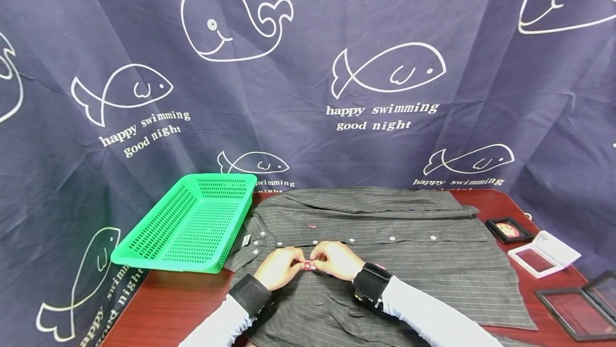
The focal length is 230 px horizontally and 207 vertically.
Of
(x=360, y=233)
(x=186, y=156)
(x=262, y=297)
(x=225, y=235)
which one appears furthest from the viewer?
(x=186, y=156)

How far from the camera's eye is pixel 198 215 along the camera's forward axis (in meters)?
0.73

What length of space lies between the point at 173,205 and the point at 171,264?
0.845 ft

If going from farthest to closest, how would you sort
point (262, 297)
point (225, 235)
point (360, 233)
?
point (360, 233) → point (225, 235) → point (262, 297)

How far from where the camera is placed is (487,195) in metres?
0.73

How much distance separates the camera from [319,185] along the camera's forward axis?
76.9 centimetres

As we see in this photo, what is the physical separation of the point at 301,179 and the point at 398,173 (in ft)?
0.99

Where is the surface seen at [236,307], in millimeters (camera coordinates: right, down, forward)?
(-117, 264, 400)

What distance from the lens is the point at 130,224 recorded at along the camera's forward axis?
0.58 meters

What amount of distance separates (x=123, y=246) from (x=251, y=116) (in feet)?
1.53

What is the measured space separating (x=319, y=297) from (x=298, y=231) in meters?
0.19

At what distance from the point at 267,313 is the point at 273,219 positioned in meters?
0.27

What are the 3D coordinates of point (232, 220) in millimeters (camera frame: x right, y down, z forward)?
(-177, 134, 574)

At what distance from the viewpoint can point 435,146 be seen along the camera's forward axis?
60.1cm

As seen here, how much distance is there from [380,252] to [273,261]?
10.52 inches

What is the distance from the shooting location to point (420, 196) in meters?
0.67

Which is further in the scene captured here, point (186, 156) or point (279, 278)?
point (186, 156)

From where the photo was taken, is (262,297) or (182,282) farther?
(182,282)

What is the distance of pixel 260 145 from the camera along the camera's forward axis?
2.156ft

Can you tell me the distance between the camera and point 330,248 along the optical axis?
468 mm

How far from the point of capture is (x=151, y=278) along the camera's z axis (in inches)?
22.67

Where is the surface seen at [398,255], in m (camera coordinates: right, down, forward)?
(0.235, 0.225, 0.554)

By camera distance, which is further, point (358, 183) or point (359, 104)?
point (358, 183)
